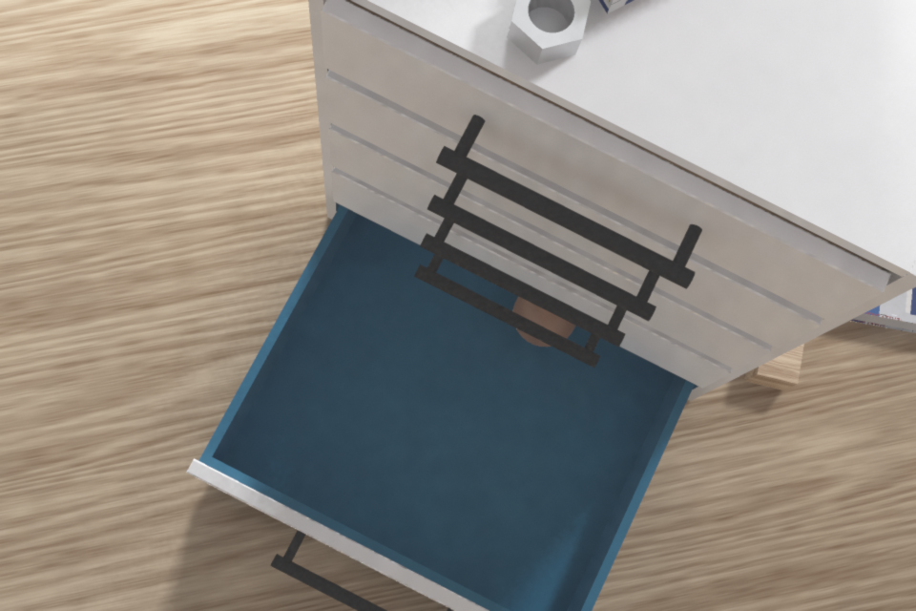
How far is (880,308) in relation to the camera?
108.3 centimetres

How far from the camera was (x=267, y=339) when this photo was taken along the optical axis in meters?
0.988

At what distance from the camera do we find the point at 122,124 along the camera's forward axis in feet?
3.594

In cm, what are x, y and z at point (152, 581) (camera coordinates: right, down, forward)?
(-26.0, 23.5, 101.0)

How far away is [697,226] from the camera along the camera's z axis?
0.678m

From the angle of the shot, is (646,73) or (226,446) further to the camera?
(226,446)

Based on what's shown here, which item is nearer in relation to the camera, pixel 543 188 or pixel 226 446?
pixel 543 188

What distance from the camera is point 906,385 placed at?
1103 mm

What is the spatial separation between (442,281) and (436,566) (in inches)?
10.11

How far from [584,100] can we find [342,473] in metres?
0.496

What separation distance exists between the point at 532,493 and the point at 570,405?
0.085 meters

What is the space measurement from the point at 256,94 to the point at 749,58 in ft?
1.904

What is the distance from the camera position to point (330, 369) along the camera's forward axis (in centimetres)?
104.9

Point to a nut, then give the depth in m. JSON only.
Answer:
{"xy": [545, 41], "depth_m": 0.623}

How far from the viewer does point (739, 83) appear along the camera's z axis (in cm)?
64.9

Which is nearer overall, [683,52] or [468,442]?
[683,52]

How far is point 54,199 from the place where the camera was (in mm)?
1075

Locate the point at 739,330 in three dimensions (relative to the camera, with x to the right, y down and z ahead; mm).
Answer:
(195, 17, 820)
